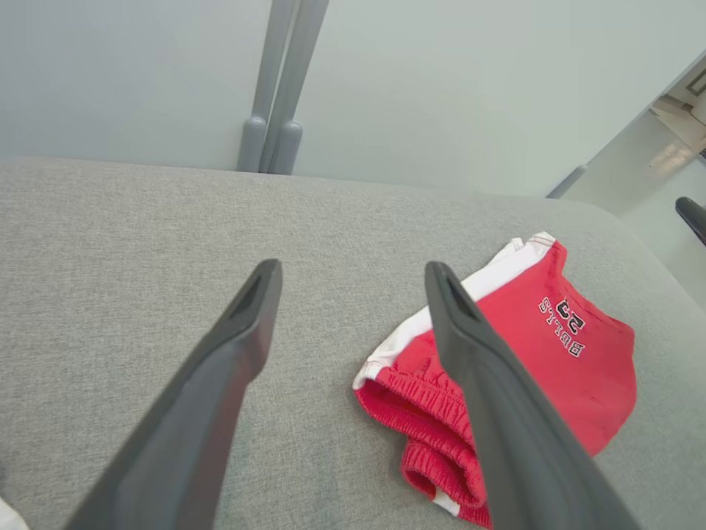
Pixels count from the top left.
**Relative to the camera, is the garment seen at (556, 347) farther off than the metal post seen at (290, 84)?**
No.

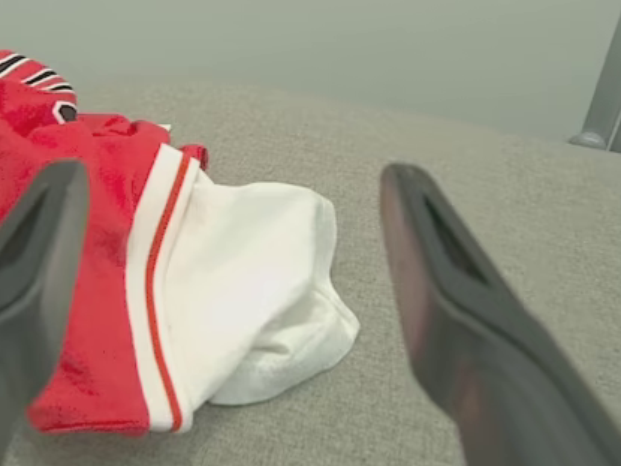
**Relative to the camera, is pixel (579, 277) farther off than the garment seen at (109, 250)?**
Yes.

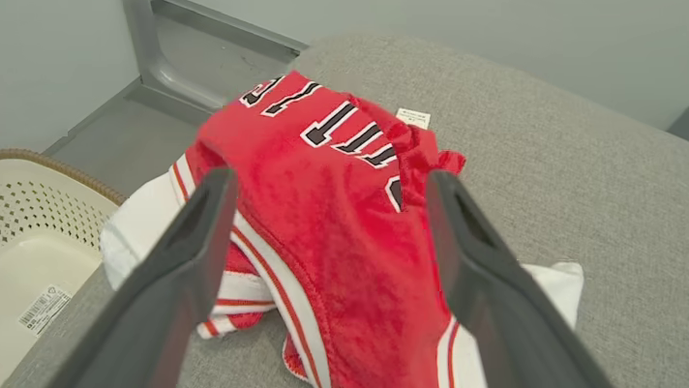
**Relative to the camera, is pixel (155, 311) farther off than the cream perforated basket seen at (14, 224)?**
No.

